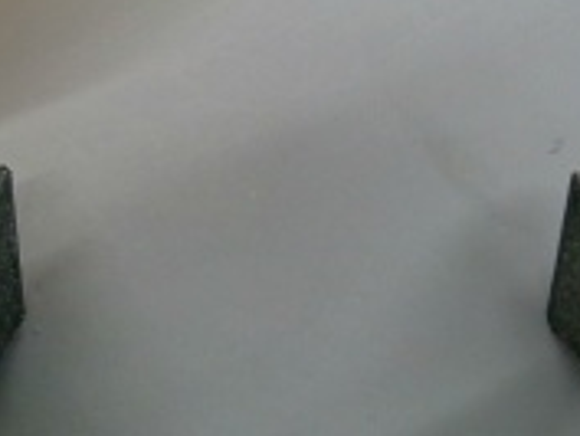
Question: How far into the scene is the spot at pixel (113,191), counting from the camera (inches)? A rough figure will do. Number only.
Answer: 4

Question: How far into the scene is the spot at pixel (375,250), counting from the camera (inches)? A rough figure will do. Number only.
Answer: 4

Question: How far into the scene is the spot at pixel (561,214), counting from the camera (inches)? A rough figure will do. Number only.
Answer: 4

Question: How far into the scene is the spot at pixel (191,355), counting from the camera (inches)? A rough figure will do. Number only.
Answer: 4

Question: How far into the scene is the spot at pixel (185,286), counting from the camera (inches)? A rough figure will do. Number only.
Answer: 4

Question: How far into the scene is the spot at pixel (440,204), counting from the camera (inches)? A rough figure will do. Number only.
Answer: 4

